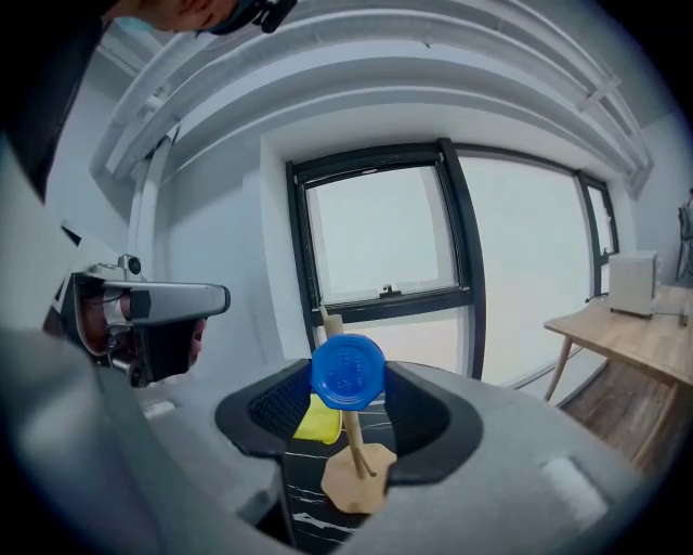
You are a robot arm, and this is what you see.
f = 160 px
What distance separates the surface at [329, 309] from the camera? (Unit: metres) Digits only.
0.859
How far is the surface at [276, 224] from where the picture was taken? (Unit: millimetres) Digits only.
672
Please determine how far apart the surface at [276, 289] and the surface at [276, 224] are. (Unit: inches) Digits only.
11.5
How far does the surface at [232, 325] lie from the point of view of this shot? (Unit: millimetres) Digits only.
613
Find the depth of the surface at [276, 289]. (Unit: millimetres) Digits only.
613
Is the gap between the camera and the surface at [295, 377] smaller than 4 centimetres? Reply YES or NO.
NO
